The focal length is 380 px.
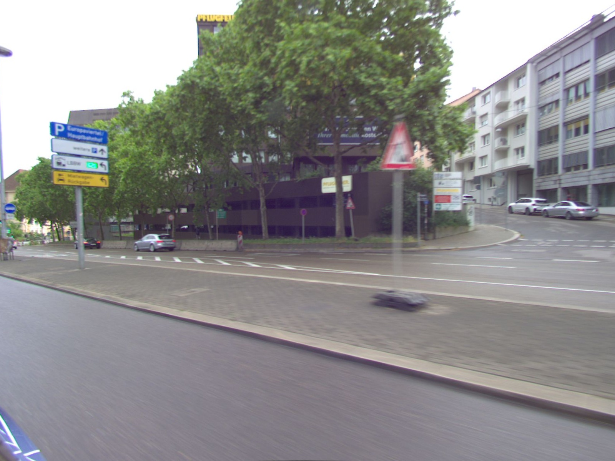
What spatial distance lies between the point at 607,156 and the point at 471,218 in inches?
673

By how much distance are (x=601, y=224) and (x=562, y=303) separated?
26.2 m

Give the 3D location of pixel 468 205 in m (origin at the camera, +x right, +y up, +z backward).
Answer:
(11.23, 1.68, -26.82)

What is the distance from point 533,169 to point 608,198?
9363 mm

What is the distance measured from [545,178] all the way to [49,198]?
6612 centimetres

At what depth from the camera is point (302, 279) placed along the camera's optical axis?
35.1 ft

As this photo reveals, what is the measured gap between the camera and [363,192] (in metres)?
30.4

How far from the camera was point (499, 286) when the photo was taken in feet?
28.8

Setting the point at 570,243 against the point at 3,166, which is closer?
the point at 570,243

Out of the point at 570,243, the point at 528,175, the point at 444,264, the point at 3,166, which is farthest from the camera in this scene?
the point at 528,175

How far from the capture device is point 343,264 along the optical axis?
15.8 meters

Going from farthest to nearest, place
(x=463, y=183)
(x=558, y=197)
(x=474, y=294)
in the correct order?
(x=558, y=197), (x=463, y=183), (x=474, y=294)

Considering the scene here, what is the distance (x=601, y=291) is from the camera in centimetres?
777

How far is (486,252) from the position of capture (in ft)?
61.8

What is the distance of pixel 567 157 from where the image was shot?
3796 centimetres

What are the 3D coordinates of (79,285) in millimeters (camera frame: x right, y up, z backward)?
(-6290, -1474, -10546)

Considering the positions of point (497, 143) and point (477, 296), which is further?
point (497, 143)

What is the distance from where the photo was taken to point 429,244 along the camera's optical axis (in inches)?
931

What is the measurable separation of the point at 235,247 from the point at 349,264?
1555cm

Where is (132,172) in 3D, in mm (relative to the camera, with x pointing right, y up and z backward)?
(-14449, 4657, -31523)

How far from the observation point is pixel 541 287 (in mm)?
8458

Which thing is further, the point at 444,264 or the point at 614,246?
the point at 614,246

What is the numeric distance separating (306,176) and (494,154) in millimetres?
28792
